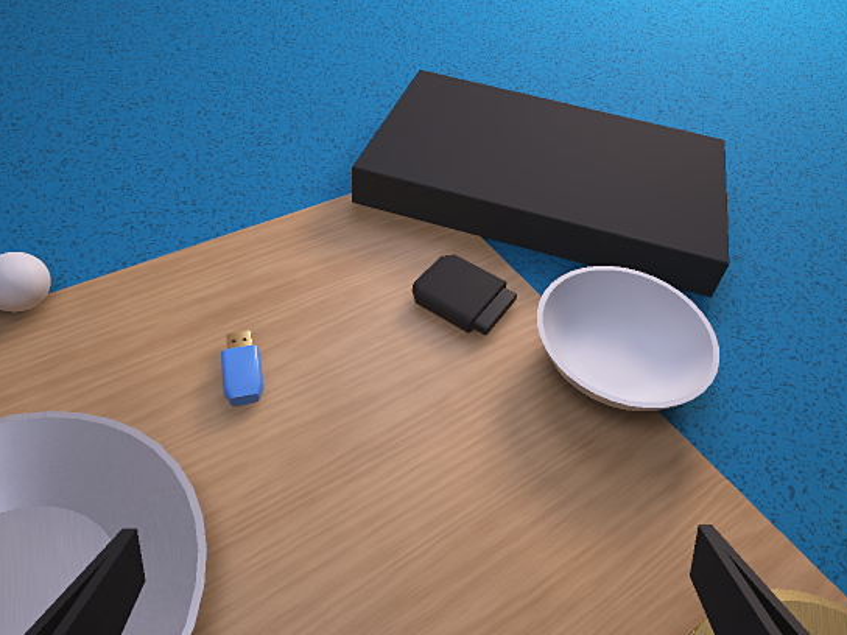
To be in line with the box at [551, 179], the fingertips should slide 8 cm to the right.
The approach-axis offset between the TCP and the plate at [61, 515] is 13 cm.
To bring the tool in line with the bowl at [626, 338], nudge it right.
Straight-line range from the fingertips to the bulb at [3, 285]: 30 cm.
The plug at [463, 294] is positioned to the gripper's right.
